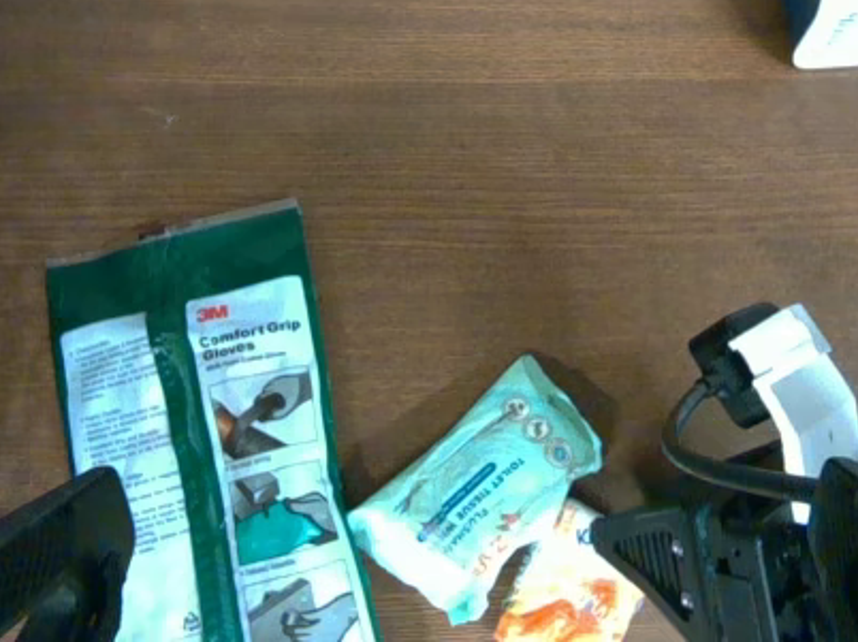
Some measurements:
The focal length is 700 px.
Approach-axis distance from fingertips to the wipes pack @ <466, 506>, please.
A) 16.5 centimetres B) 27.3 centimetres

A) 16.5 centimetres

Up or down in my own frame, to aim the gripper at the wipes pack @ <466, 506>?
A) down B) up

A) down

